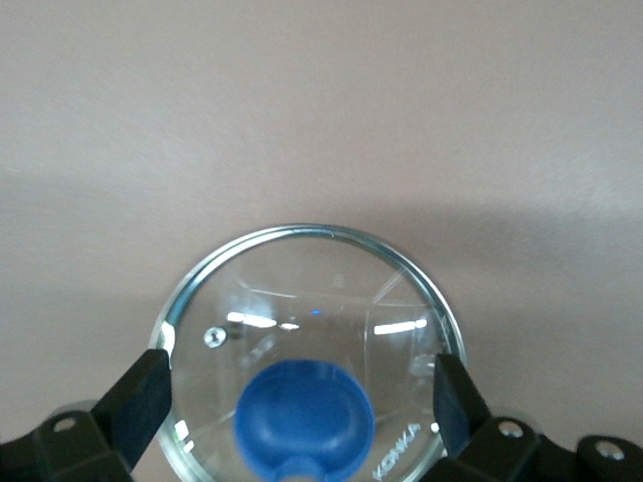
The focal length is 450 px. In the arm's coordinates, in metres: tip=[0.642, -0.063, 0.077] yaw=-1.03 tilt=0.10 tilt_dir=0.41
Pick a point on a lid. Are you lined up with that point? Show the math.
Lid: pixel (287, 305)
Where the gripper would land: (310, 323)
Offset right in the picture ≈ -0.013 m
Offset up in the picture ≈ 0.010 m
Picture right, in the arm's axes = (cos(yaw), sin(yaw)) = (cos(-1.03), sin(-1.03)) = (0.515, -0.857)
Picture up, in the arm's axes = (-sin(yaw), cos(yaw)) = (0.857, 0.515)
Move = offset right * picture right + offset up * picture up = -0.013 * (0.515, -0.857) + 0.010 * (0.857, 0.515) = (0.002, 0.016) m
Goal = tip + move = (0.642, -0.063) + (0.002, 0.016) = (0.644, -0.047) m
Distance to move = sqrt(0.002^2 + 0.016^2) = 0.016 m
Lined up (within 0.02 m)? 0.016 < 0.02, so yes
